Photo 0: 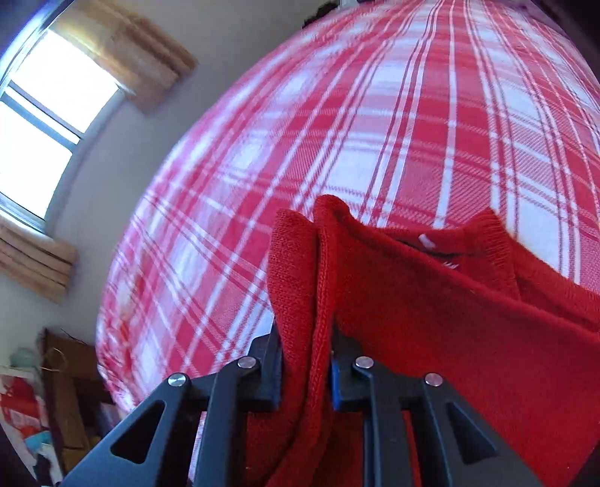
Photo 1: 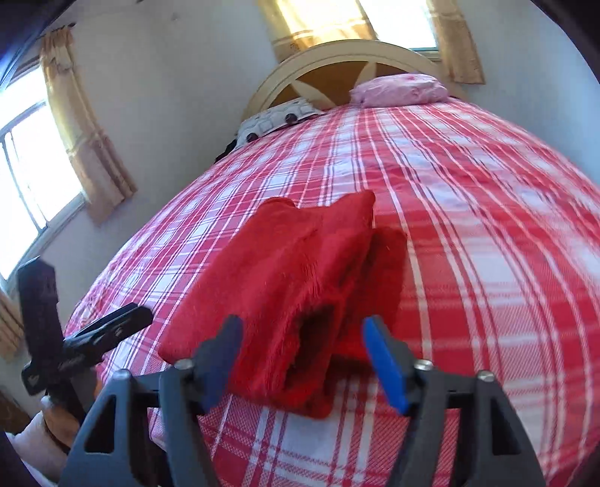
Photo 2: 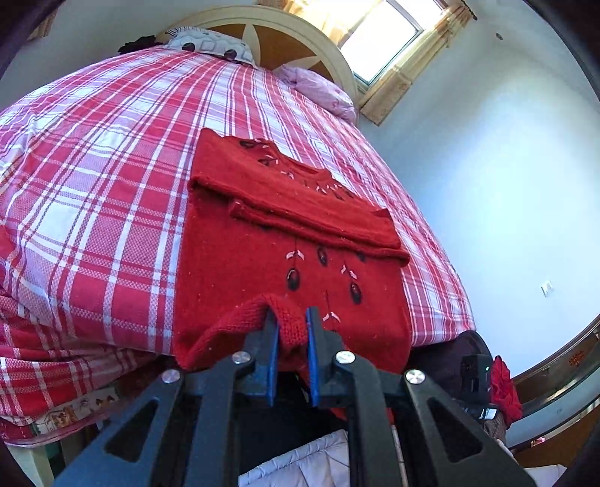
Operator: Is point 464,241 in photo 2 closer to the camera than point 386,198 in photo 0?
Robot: No
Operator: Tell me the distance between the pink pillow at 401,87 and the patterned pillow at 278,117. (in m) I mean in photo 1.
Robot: Approx. 0.78 m
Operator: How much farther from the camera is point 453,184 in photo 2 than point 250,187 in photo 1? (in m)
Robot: 0.99 m
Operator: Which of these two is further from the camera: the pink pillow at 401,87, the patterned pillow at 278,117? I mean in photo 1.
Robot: The patterned pillow
